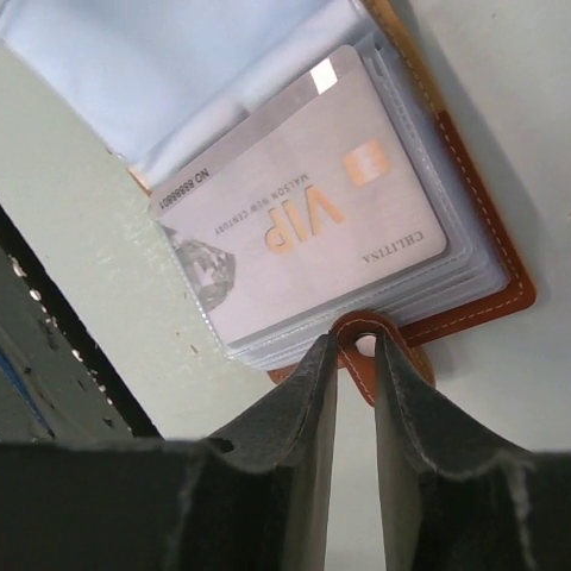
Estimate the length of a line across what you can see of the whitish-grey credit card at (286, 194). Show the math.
Physical span ≈ 5.4 cm
Opposite edges: (248, 117), (338, 299)
Span in the image = √((338 - 248)² + (299 - 117)²) = 203 px
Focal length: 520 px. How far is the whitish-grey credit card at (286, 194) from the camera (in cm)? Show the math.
Distance from the camera = focal length · physical span / span in the image = 520 · 5.4 / 203 = 13.8 cm
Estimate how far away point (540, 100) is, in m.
0.122
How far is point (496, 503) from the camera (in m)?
0.035
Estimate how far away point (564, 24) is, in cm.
11.4
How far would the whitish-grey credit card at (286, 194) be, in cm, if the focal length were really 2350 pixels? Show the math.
Distance from the camera = focal length · physical span / span in the image = 2350 · 5.4 / 203 = 62.5 cm
